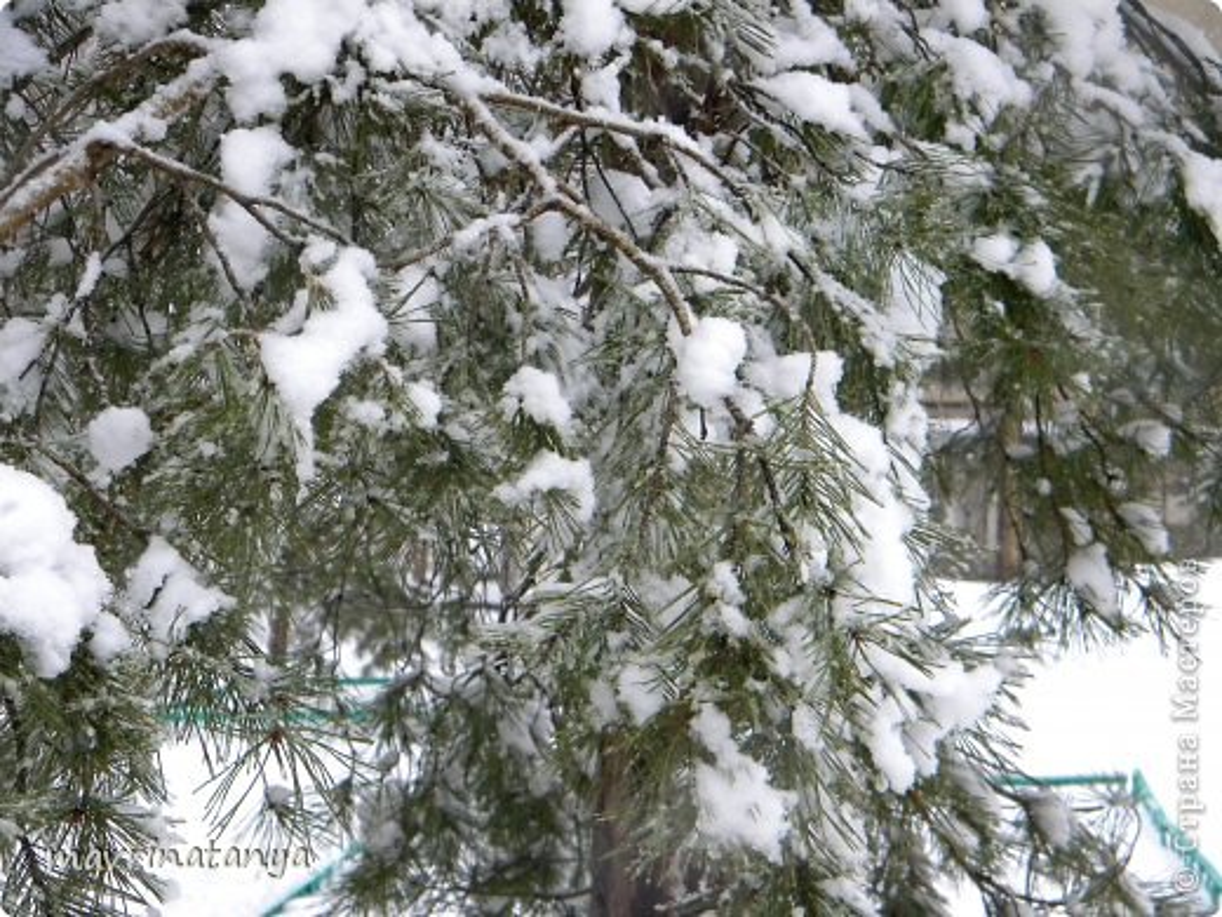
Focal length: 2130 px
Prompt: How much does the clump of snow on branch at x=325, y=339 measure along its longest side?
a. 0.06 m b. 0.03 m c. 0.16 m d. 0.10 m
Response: c.

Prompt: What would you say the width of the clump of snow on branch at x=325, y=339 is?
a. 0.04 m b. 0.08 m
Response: b.

